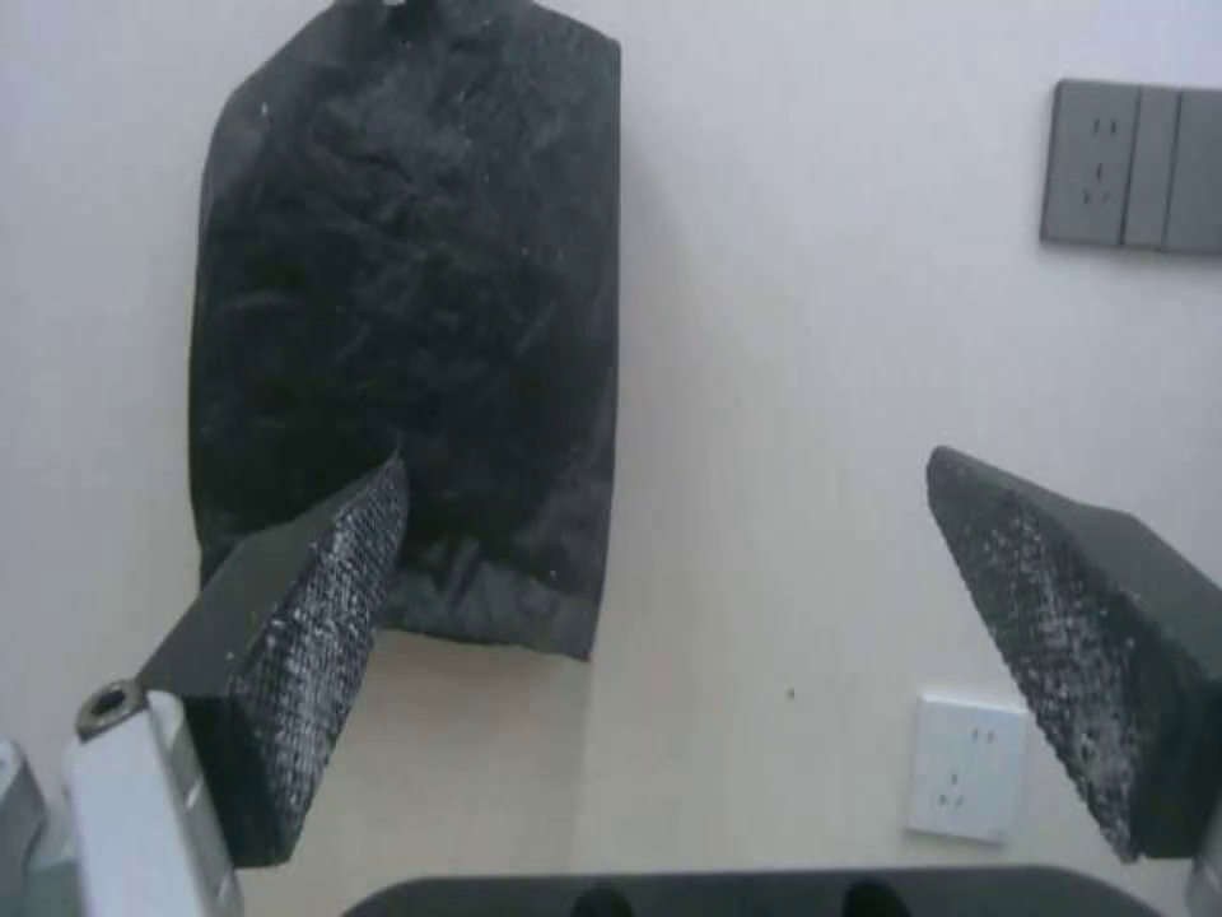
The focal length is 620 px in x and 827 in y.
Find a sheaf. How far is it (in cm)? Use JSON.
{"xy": [407, 292], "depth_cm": 40.2}
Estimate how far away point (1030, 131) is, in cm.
43.0
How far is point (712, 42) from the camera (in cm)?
42.5
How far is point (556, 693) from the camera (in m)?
0.504
